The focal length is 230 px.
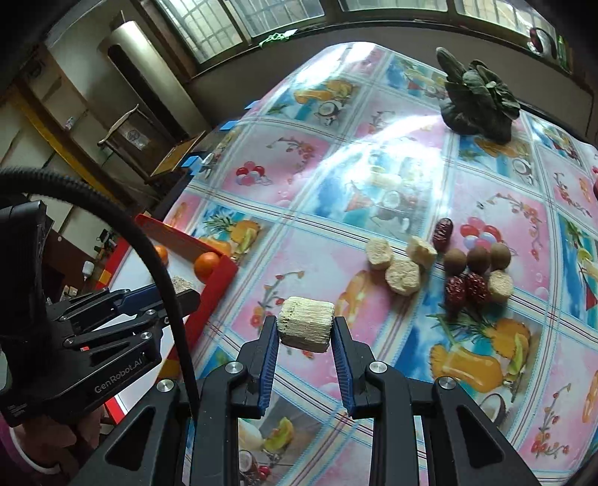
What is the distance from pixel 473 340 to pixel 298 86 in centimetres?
43.2

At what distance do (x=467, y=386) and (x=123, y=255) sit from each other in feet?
1.66

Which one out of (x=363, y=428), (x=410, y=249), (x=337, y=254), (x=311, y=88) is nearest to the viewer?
(x=363, y=428)

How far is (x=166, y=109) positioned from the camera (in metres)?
1.22

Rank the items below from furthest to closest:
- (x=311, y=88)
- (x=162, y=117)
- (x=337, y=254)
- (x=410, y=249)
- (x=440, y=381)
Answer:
1. (x=162, y=117)
2. (x=311, y=88)
3. (x=337, y=254)
4. (x=410, y=249)
5. (x=440, y=381)

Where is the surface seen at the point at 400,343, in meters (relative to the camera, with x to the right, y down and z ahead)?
(0.076, 0.060, 0.159)

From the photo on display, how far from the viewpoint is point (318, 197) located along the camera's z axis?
0.26 meters

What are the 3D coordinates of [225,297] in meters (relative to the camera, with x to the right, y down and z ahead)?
(-0.081, 0.034, 0.235)

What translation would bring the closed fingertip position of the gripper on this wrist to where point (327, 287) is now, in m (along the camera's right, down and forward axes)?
(0.023, -0.018, 0.072)

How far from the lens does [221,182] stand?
1.036 feet

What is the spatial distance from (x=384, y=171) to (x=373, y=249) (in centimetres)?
11.5

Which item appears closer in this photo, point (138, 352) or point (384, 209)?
point (138, 352)

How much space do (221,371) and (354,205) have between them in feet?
0.67

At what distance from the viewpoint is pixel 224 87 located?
1.28m

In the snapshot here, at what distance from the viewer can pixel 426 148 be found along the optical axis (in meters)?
0.24

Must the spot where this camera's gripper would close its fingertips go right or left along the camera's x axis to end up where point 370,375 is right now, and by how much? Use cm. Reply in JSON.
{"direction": "right", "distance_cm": 2.3}

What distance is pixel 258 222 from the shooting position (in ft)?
0.89

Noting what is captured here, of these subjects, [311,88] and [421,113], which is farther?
[311,88]

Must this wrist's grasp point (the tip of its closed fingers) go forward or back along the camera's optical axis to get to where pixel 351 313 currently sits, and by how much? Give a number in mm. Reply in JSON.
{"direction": "forward", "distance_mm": 54}

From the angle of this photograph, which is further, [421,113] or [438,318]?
[421,113]

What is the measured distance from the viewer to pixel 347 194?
241 mm

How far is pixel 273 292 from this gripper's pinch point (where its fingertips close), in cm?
9.4

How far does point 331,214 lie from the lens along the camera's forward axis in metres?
0.24

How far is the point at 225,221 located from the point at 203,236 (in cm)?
3.8

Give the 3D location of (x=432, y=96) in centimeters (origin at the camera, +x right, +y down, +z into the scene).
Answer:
(22.8, -29.4, 27.0)

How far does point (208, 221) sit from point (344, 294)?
8.61 inches

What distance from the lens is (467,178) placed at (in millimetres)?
197
